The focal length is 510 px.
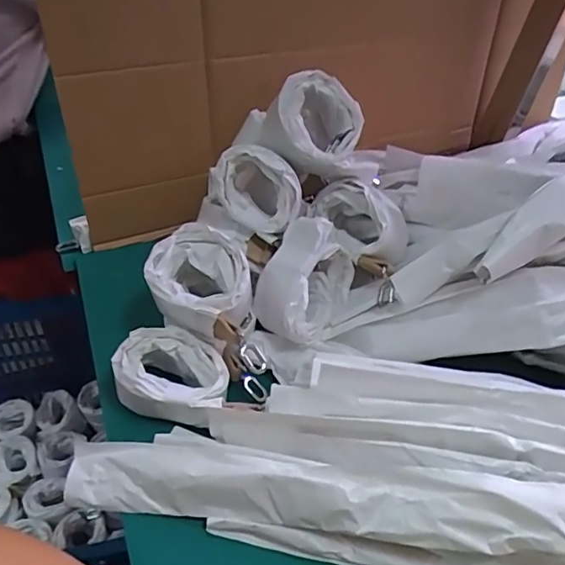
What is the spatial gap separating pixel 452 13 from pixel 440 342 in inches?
19.21

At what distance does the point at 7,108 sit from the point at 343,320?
2.175ft

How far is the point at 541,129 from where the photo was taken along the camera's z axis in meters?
0.849

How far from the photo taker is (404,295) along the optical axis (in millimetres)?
507

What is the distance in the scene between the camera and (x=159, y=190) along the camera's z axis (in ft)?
2.128

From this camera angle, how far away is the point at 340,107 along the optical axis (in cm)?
54.4

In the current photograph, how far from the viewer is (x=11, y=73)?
0.761 metres

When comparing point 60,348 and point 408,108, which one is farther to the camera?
point 60,348

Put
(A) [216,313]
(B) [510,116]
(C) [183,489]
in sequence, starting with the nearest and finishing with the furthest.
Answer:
(C) [183,489] < (A) [216,313] < (B) [510,116]

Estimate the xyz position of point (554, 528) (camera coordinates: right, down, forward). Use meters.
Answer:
(0.188, 0.171, 0.365)

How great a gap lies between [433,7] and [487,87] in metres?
0.148

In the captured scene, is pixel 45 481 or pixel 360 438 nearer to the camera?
pixel 360 438

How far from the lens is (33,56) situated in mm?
749

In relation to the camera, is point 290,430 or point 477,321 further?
point 477,321

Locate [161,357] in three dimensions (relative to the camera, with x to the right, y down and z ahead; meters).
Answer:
(-0.117, 0.073, 0.492)

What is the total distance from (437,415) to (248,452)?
157 millimetres

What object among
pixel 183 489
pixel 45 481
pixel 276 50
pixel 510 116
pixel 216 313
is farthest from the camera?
pixel 45 481

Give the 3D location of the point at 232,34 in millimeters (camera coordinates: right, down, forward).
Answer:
(-56, -278, 575)

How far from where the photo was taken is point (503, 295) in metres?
0.485

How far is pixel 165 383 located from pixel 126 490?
0.093m

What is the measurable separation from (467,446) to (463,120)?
56.3 cm

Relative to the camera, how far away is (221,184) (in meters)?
0.527

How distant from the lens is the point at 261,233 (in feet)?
1.796
